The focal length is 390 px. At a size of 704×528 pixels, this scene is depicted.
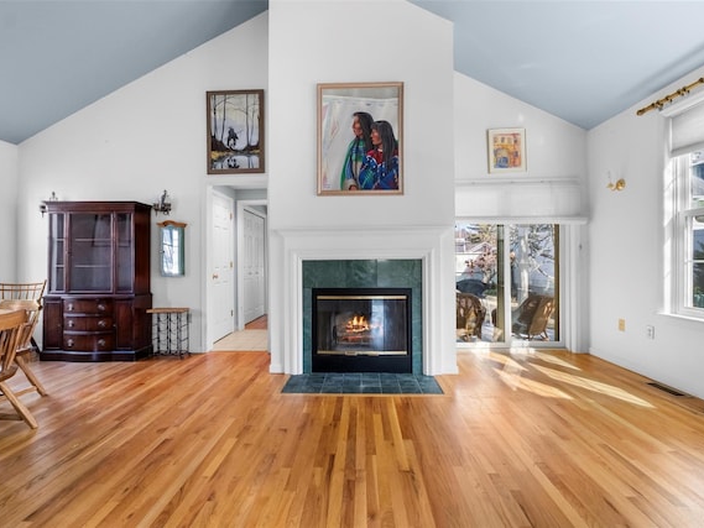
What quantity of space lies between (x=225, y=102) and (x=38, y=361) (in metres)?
3.57

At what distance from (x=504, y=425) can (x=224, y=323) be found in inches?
160

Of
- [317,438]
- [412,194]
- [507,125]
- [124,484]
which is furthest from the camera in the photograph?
[507,125]

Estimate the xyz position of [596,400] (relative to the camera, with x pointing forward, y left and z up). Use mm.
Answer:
(3034, -1864, -1038)

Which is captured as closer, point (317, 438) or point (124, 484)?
point (124, 484)

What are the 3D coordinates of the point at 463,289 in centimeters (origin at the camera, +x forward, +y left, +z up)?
(468, -131, -31)

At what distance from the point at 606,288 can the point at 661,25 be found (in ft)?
8.08

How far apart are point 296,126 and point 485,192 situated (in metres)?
2.24

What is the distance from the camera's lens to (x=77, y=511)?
1633mm

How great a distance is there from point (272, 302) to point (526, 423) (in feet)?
7.78

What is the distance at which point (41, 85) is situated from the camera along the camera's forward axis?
3.93 m

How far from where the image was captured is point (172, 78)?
460cm

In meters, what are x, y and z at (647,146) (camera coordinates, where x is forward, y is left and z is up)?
(3.61, -2.67, 1.06)

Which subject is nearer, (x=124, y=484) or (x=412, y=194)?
(x=124, y=484)

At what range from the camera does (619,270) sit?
401cm

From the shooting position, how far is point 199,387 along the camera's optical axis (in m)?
3.34

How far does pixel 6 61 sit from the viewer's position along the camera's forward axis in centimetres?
345

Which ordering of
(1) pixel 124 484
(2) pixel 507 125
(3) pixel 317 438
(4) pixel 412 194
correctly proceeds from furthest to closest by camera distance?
1. (2) pixel 507 125
2. (4) pixel 412 194
3. (3) pixel 317 438
4. (1) pixel 124 484

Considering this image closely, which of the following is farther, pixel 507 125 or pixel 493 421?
pixel 507 125

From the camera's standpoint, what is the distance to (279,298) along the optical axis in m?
3.80

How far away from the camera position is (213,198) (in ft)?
16.0

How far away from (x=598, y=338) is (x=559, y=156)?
81.7 inches

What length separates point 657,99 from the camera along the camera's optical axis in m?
3.48
